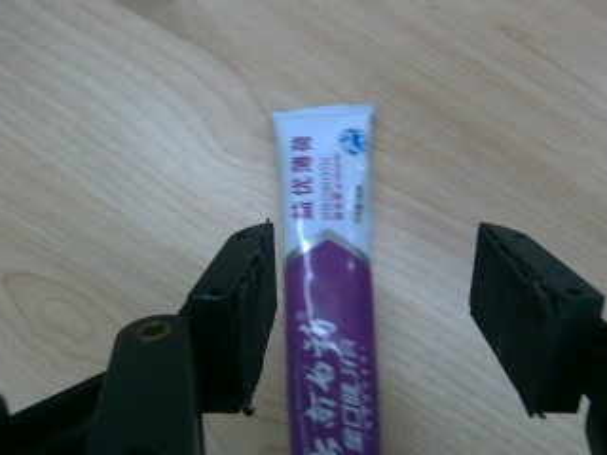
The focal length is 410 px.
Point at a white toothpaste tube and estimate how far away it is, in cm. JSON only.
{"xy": [323, 133], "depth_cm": 17.7}
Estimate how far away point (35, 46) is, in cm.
19.7
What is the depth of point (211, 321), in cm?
6.9
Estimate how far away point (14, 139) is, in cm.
18.4
